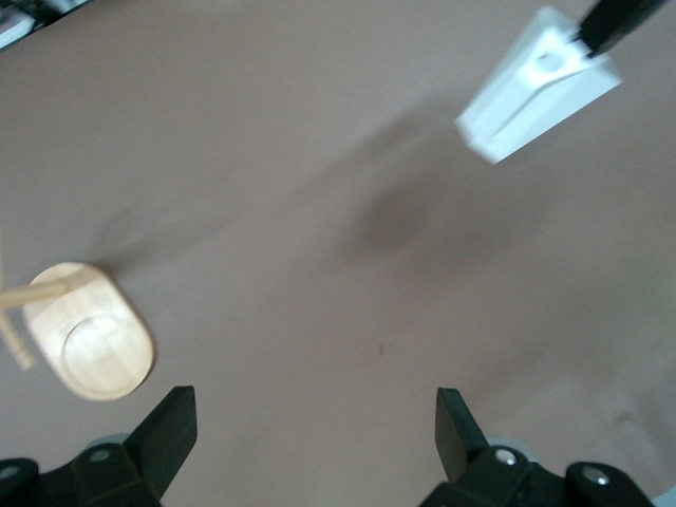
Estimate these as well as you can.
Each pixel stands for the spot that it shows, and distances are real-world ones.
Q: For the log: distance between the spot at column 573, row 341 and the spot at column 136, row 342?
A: 712 millimetres.
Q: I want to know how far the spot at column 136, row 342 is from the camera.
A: 613 millimetres.
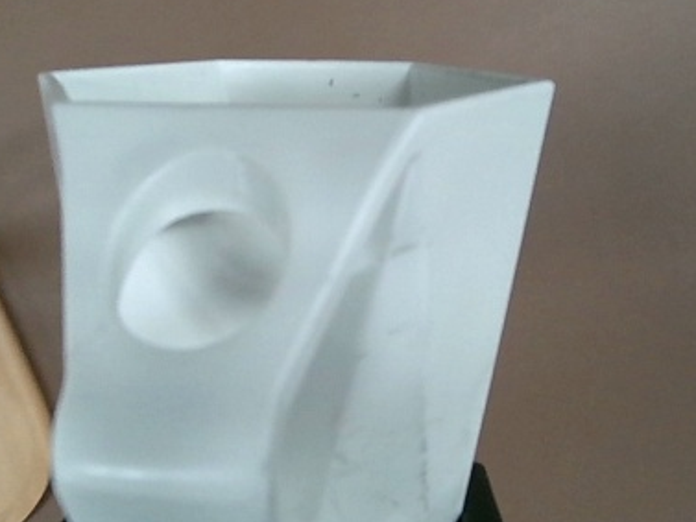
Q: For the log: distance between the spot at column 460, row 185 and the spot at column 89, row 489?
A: 71 millimetres.
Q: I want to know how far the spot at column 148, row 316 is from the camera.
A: 103 millimetres.
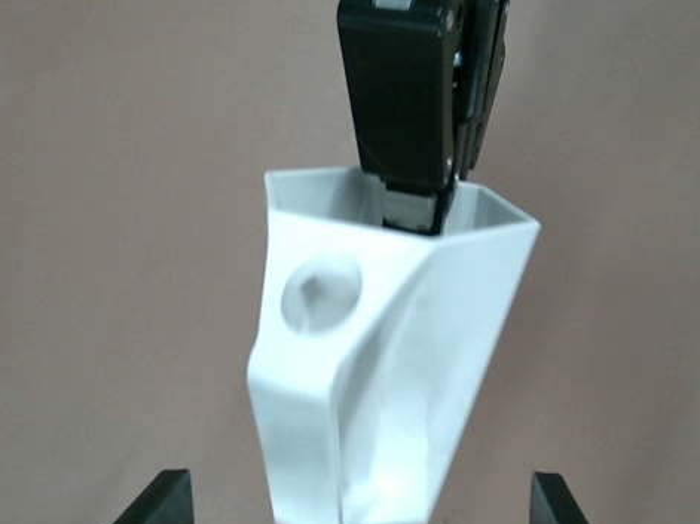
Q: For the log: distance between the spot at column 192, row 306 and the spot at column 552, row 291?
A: 350 millimetres.
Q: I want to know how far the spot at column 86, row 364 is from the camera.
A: 556 millimetres.
